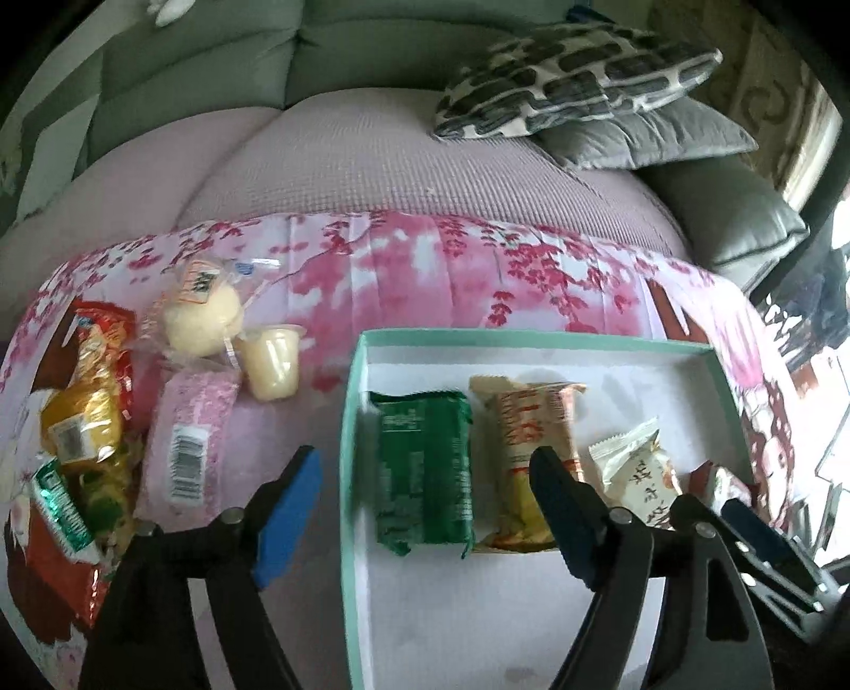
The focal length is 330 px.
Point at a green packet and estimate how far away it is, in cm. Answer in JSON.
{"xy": [423, 492], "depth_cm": 13.4}
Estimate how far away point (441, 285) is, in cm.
22.9
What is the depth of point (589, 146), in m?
0.326
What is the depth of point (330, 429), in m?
0.175
